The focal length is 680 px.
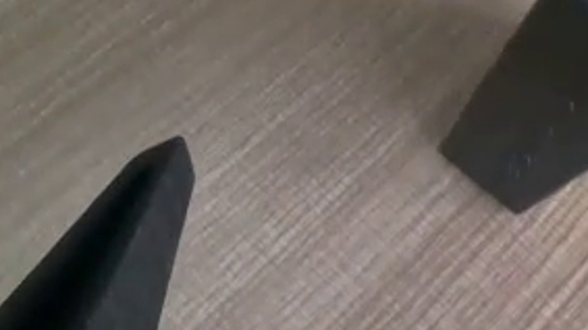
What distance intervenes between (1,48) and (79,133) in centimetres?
3.6

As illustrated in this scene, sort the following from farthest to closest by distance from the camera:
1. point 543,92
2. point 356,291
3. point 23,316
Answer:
point 356,291 → point 543,92 → point 23,316

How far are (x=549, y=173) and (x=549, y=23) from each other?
56 millimetres

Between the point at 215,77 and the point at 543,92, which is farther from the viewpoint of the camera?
the point at 215,77

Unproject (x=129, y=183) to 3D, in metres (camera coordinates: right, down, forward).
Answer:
(-0.025, 0.003, 0.112)

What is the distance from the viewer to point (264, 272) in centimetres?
20.2

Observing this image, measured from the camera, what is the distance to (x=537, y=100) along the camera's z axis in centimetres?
15.1

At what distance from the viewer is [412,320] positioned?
0.649 ft

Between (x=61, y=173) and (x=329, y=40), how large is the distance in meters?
0.09

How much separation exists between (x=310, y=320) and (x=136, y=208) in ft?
0.34

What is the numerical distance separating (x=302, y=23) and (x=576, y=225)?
0.11 metres

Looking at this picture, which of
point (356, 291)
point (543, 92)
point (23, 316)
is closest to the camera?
point (23, 316)

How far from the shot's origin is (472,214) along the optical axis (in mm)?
208

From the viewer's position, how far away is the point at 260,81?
221 mm

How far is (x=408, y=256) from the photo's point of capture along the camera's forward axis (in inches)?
8.03

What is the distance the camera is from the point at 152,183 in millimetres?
113

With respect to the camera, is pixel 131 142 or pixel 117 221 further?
pixel 131 142

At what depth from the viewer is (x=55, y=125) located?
0.705 feet

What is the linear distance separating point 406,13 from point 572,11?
0.11 metres

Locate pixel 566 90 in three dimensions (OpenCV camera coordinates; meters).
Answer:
(0.059, -0.016, 0.140)

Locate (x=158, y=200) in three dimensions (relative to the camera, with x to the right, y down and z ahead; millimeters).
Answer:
(-21, 6, 114)

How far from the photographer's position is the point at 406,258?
8.02 inches
